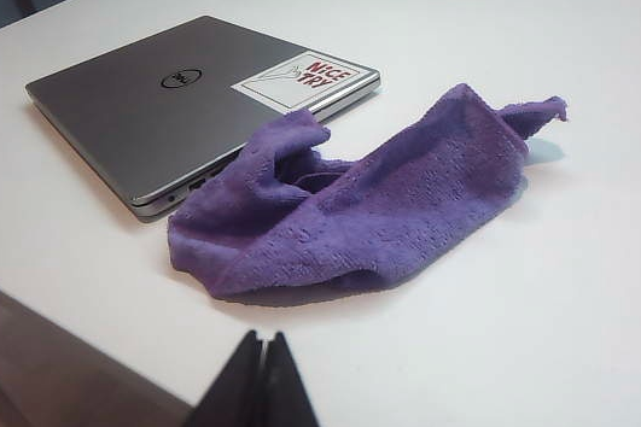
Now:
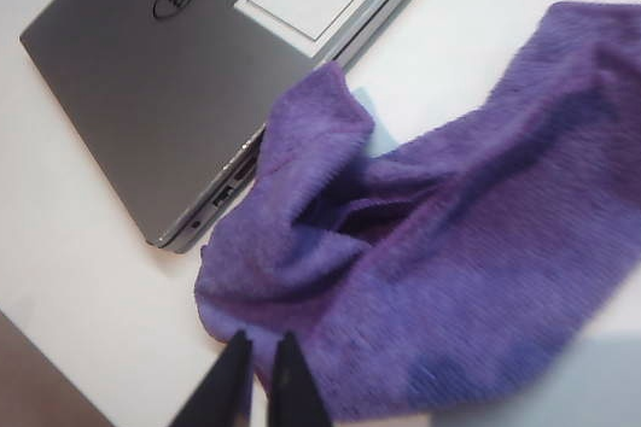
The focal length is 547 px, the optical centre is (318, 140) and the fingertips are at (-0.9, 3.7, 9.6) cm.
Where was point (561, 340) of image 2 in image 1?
[427, 252]
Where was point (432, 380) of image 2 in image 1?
[347, 254]
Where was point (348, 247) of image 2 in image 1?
[300, 192]
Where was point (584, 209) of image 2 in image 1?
[448, 192]
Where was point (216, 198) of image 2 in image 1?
[192, 184]
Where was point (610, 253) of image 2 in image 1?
[461, 215]
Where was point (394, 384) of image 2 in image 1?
[321, 254]
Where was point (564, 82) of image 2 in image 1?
[445, 108]
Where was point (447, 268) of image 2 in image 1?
[362, 213]
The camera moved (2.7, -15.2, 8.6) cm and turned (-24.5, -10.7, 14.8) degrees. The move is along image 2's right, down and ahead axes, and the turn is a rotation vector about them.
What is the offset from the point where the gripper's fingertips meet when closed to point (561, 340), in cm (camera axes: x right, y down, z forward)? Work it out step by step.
In image 1: (427, 252)
Lens distortion: small
Without the rotation = (427, 252) rotated by (24.5, 10.7, -14.8) degrees = (538, -33)
Shift in y = -33 - 340 = -373 px
Pixels from centre = -33 - 140 = -173 px
Depth = (focal length × move down - pixels from centre × move ahead) / shift = (547 × (-15.2) - (-173) × 8.6) / (-373) = (-8314.4 - (-1487.8)) / (-373) = -6826.6 / (-373) = 18.3 cm
Right of the camera = (x - centre x) × depth / focal length = (561 - 318) × 18.3 / 547 = 8.1 cm
Down from the camera = (y - centre y) × depth / focal length = (340 - 140) × 18.3 / 547 = 6.7 cm
From the fingertips = (right, down, depth) - fingertips = (8.1, 6.7, 18.3) - (-0.9, 3.7, 9.6) = (9.0, 3.0, 8.7) cm
Is that point where the fingertips would close? no
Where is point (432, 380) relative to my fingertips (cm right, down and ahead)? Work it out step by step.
In image 1: (347, 254)
Lens distortion: small
Without the rotation = (347, 254) rotated by (24.5, 10.7, -14.8) degrees = (451, -7)
Shift in y = -7 - 380 = -387 px
Pixels from centre = -7 - 140 = -147 px
Depth = (focal length × move down - pixels from centre × move ahead) / shift = (547 × (-15.2) - (-147) × 8.6) / (-387) = (-8314.4 - (-1264.2)) / (-387) = -7050.2 / (-387) = 18.2 cm
Right of the camera = (x - centre x) × depth / focal length = (432 - 318) × 18.2 / 547 = 3.8 cm
Down from the camera = (y - centre y) × depth / focal length = (380 - 140) × 18.2 / 547 = 8.0 cm
From the fingertips = (right, down, depth) - fingertips = (3.8, 8.0, 18.2) - (-0.9, 3.7, 9.6) = (4.7, 4.3, 8.6) cm
Is that point where the fingertips would close? no
